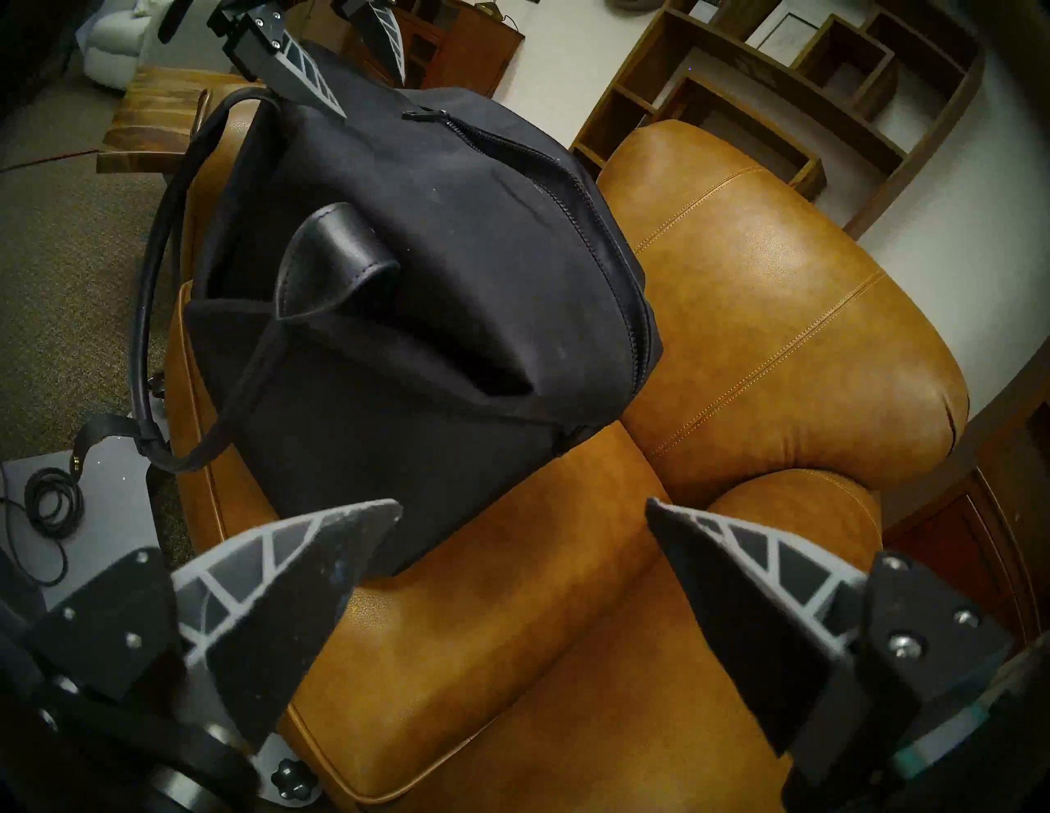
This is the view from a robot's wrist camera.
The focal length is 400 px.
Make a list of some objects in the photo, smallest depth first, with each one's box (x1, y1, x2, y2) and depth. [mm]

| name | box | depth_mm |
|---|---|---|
| black duffel bag | [71, 43, 661, 576] | 186 |
| brown leather chair | [179, 121, 968, 813] | 323 |
| wooden shelf | [654, 75, 826, 201] | 1415 |
| brown wooden cabinet | [296, 0, 524, 98] | 1935 |

